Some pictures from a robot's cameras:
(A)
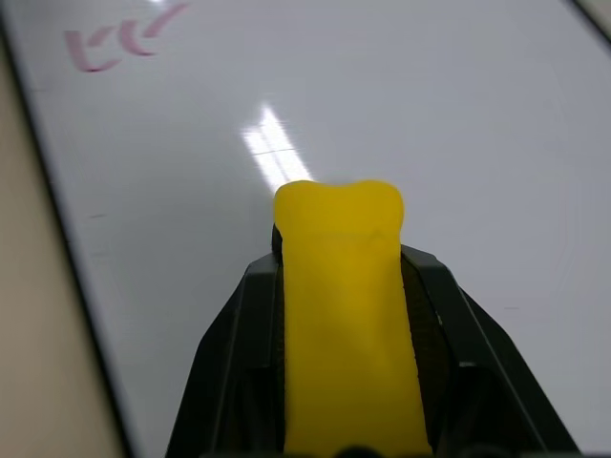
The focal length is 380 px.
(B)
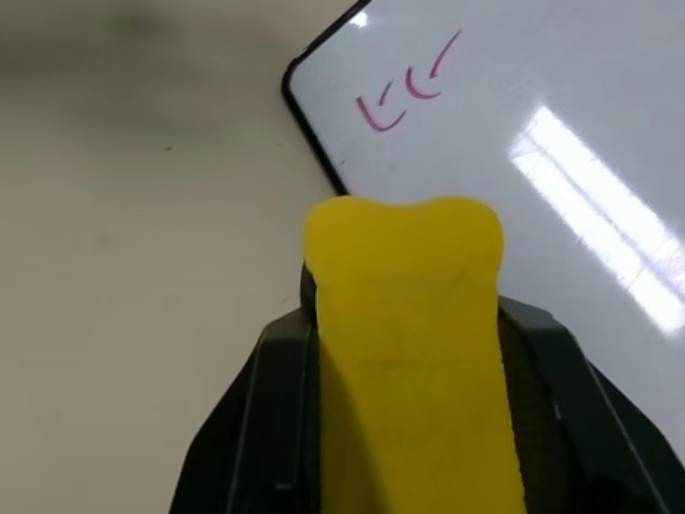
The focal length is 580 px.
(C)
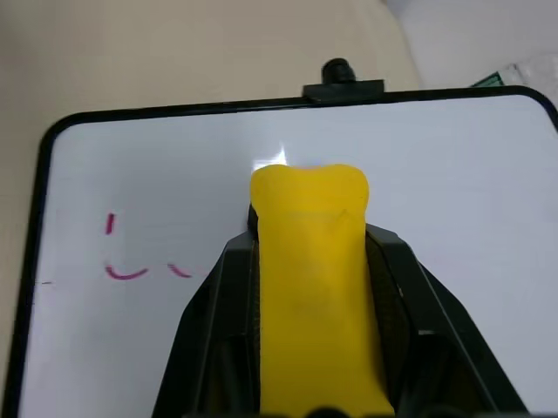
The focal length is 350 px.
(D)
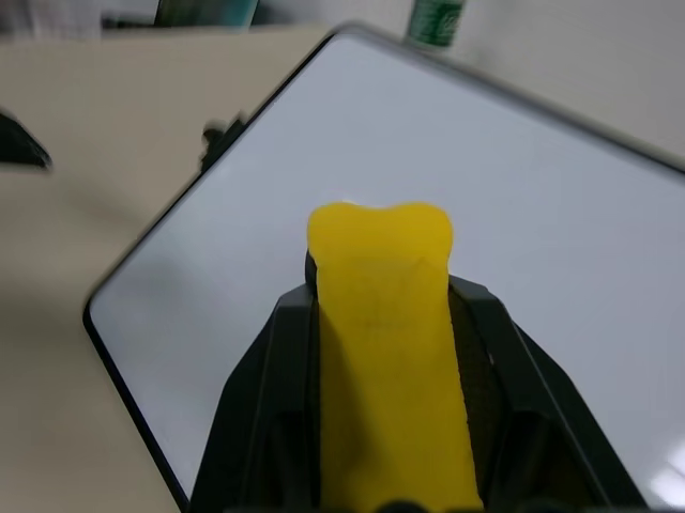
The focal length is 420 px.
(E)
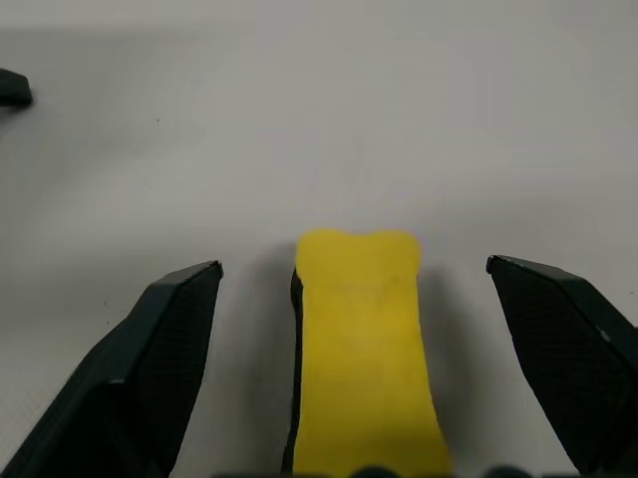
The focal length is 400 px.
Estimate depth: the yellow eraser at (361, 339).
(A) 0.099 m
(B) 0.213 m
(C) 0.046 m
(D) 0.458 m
A
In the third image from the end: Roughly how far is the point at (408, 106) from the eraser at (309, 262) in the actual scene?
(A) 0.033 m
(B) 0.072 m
B
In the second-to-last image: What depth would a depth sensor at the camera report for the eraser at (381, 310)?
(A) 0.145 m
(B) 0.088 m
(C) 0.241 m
B
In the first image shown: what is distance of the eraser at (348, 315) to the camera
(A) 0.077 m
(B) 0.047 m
A
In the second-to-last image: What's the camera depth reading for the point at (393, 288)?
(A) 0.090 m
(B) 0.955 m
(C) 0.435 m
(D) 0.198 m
A
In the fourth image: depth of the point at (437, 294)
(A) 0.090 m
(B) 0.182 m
A
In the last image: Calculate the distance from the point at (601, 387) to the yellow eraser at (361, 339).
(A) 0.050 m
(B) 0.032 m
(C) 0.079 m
A
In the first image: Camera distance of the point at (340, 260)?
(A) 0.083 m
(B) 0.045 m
A
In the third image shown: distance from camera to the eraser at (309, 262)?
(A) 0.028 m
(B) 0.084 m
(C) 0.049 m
B
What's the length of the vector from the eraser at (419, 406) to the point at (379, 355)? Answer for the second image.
0.009 m
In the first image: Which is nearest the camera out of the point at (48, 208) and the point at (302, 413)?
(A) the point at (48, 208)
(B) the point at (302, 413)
B
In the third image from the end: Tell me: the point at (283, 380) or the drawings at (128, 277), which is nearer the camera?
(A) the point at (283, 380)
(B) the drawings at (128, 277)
A
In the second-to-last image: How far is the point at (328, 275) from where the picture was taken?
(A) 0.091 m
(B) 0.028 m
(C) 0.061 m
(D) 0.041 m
A
